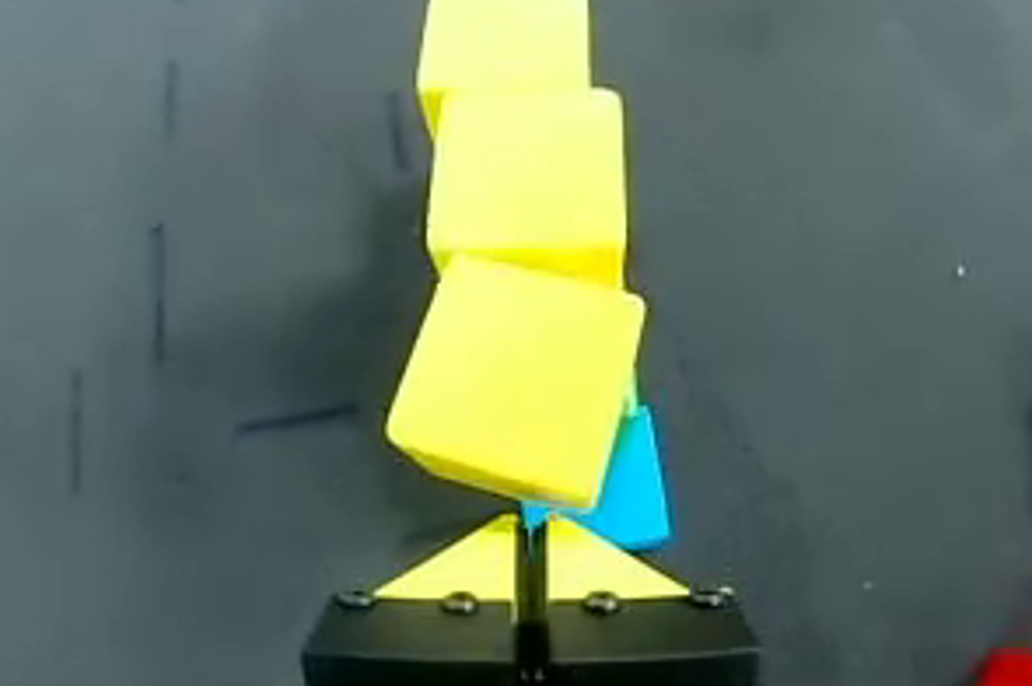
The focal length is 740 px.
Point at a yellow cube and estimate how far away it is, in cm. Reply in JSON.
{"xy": [519, 369], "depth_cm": 10.2}
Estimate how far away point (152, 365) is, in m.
0.200
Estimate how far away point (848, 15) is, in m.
0.243
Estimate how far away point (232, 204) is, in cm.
22.3
